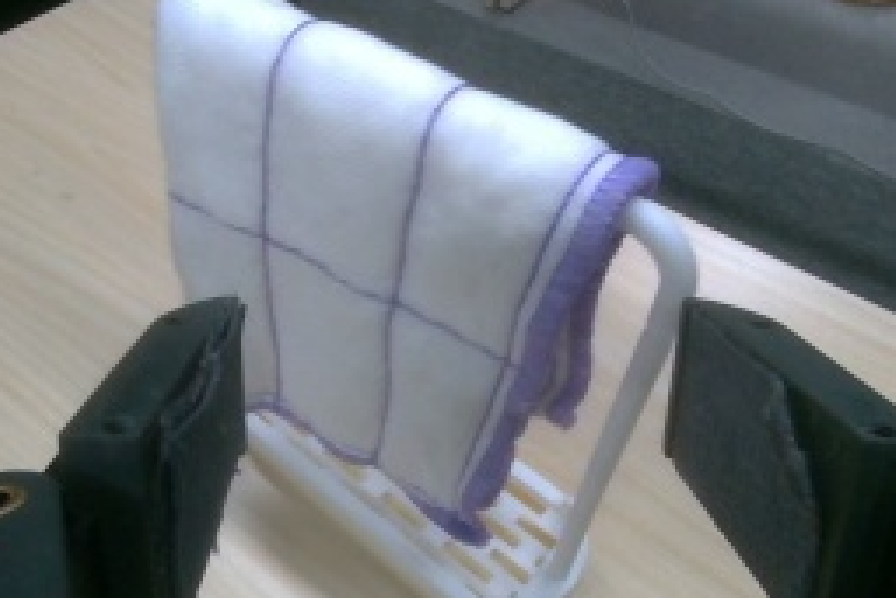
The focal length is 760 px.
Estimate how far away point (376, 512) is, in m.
0.287
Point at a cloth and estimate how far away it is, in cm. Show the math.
Position in the image: (348, 260)
Endpoints: (169, 179), (588, 364)
Span in the image = sqrt((588 - 169)^2 + (364 - 179)^2) = 458 px
Physical span: about 13.1 cm
Depth = focal length * physical span / span in the image = 760 * 13.1 / 458 = 21.7 cm
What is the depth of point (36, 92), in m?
0.508
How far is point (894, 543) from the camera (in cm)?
7.0
